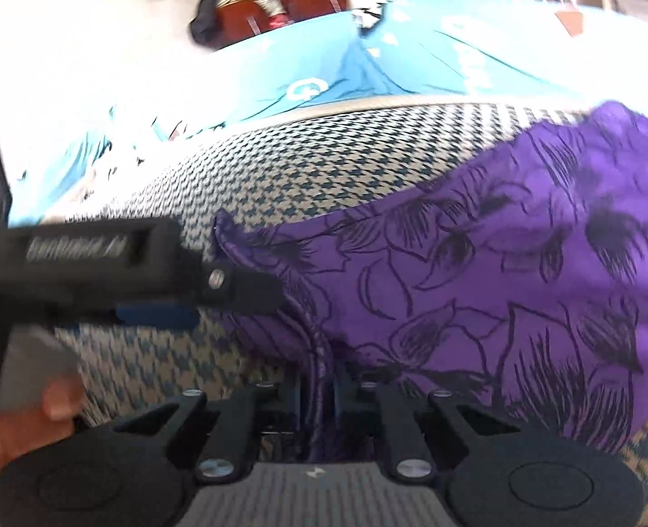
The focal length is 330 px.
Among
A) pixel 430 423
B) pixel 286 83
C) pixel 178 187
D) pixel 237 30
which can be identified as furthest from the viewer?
pixel 237 30

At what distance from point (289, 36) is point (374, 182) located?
38.8 centimetres

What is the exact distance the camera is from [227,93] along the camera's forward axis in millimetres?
594

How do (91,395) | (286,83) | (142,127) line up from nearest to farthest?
(91,395), (286,83), (142,127)

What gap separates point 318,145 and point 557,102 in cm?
36.4

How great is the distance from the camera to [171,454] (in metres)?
0.057

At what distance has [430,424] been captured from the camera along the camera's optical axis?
0.247 feet

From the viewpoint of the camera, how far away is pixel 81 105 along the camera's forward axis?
995 millimetres

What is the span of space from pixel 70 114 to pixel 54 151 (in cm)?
59.2

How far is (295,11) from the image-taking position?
1.411m

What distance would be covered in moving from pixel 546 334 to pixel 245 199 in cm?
32.8

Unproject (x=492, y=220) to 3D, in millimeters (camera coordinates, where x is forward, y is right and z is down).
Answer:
(205, 113, -30)

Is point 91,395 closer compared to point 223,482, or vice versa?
point 223,482

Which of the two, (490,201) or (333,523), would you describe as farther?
(490,201)

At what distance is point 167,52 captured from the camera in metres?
1.360

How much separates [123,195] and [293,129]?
0.342 m

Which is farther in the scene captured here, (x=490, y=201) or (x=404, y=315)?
(x=490, y=201)

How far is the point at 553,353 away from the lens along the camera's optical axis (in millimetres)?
137

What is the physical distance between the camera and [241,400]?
0.266ft

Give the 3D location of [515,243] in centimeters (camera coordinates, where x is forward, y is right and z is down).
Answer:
(18.9, 12.1, -1.5)

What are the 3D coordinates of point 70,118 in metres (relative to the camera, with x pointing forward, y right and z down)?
(0.960, -0.990, -0.602)

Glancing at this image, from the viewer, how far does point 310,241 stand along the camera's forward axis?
0.795ft

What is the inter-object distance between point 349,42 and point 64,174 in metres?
0.698
